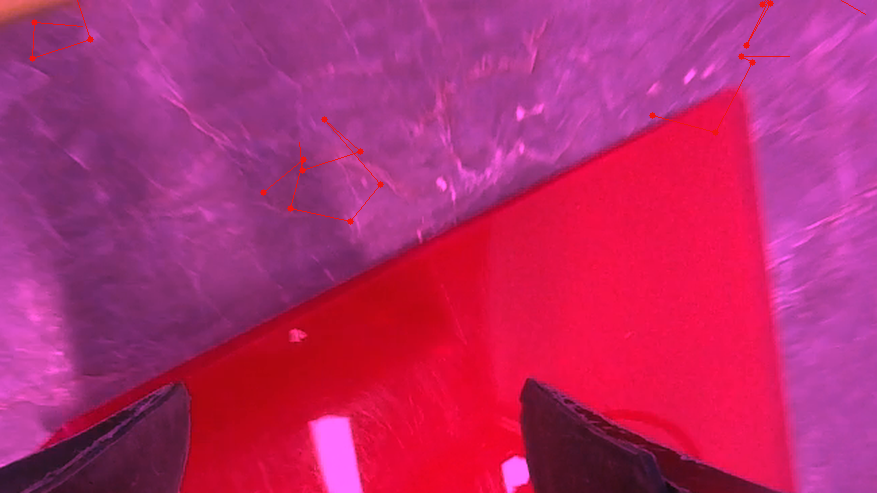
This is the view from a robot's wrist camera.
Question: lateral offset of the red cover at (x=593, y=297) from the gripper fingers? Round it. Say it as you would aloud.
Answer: Eight centimetres to the right

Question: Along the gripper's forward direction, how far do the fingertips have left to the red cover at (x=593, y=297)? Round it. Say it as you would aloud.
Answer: Five centimetres

